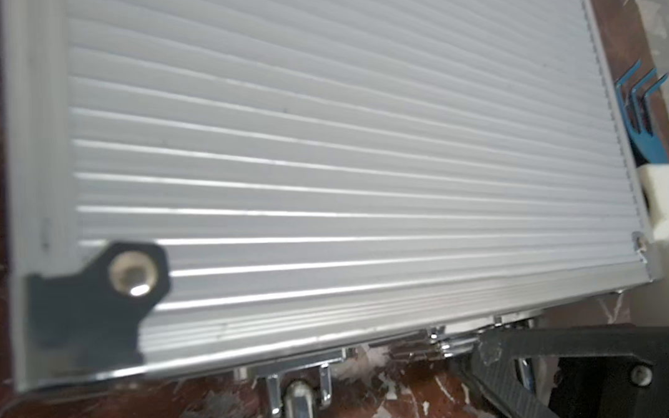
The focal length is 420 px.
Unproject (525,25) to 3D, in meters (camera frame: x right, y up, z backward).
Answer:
(0.074, 0.065, -0.164)

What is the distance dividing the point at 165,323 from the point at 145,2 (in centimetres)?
5.8

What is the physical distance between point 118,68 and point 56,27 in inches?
0.40

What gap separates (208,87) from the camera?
93mm

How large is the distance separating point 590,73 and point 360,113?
0.131 m

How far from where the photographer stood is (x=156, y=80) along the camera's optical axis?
88 mm

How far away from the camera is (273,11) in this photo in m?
0.107

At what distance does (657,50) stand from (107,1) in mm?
594

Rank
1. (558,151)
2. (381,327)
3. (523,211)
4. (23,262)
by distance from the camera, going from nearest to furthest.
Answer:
(23,262), (381,327), (523,211), (558,151)

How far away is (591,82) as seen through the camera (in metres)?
0.179

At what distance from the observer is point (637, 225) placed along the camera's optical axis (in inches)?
6.55

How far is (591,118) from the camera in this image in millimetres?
171

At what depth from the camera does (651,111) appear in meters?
0.397

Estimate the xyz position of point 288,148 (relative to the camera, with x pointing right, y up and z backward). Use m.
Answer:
(-0.010, 0.012, -0.098)

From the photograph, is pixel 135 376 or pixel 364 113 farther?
pixel 364 113

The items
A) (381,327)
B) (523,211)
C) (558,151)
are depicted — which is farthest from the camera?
(558,151)

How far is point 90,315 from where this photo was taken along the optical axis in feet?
0.232

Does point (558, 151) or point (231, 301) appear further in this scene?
point (558, 151)

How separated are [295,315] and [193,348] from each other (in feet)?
0.066

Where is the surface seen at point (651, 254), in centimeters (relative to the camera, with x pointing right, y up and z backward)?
(13.7, -1.8, -16.5)

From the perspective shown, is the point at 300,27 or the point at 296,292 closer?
the point at 296,292

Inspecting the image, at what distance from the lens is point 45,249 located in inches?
2.80

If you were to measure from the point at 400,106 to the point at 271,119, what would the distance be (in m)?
0.039
